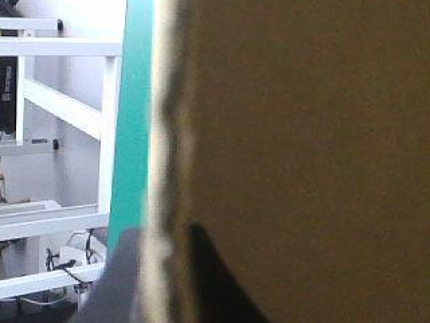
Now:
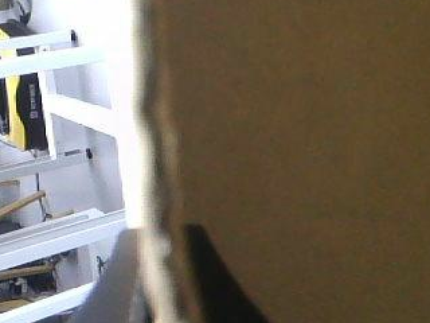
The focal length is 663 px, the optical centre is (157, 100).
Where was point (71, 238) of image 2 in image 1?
[25, 227]
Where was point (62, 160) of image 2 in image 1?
[27, 147]
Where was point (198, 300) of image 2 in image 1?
on the gripper
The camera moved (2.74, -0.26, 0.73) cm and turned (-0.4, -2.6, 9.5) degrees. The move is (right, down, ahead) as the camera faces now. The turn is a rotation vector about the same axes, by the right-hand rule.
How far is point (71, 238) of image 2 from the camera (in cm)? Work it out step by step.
In image 1: (25, 227)
Lens distortion: small
Without the rotation = (25, 227) rotated by (0.4, 2.6, -9.5) degrees = (78, 239)
Disparity in x = 78 - 71 = 7 px, too small to triangulate
Depth ≈ 248.3 cm
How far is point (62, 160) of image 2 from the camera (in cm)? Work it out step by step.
In image 1: (27, 147)
Lens distortion: small
Without the rotation = (27, 147) rotated by (0.4, 2.6, -9.5) degrees = (67, 160)
Disparity in x = 67 - 62 = 5 px, too small to triangulate
Depth ≈ 375.4 cm
